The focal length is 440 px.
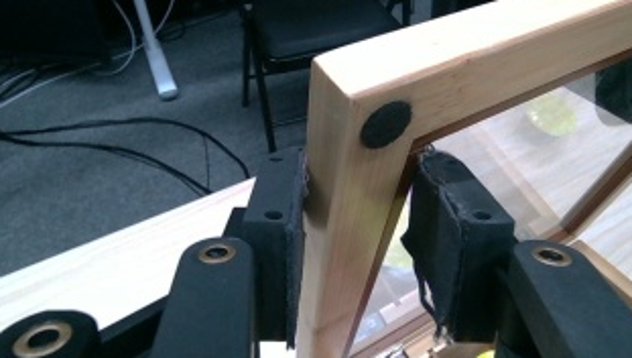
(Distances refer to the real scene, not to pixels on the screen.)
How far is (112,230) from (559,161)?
4.028 ft

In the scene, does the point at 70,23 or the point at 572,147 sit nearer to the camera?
the point at 572,147

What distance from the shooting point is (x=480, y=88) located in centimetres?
9.0

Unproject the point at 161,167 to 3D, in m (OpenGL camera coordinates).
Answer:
(-0.485, 0.036, -1.394)

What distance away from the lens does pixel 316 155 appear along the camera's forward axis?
0.307 feet

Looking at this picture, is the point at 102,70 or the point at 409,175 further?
the point at 102,70

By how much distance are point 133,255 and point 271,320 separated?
0.367m

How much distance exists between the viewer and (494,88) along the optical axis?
0.092 meters

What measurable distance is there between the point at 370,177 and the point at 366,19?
1180mm

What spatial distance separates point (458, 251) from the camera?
7.6 cm

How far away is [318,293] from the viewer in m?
0.142

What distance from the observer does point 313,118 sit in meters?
0.089

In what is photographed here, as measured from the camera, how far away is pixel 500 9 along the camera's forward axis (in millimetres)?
94

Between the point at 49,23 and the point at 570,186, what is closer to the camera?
the point at 570,186

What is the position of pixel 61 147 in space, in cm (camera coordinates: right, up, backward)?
(-84.2, 10.5, -146.7)

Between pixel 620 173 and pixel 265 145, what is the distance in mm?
1261

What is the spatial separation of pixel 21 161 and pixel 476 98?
5.417ft

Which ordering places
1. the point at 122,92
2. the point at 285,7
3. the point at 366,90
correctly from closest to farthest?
the point at 366,90 < the point at 285,7 < the point at 122,92

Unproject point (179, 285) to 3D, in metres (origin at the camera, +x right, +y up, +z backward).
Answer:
(-0.019, -0.015, -0.063)

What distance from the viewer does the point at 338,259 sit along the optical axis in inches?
4.80

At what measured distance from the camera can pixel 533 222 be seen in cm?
27.1

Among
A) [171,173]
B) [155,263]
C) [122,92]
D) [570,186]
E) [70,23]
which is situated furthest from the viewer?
[122,92]

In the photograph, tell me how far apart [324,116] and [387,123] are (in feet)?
0.040
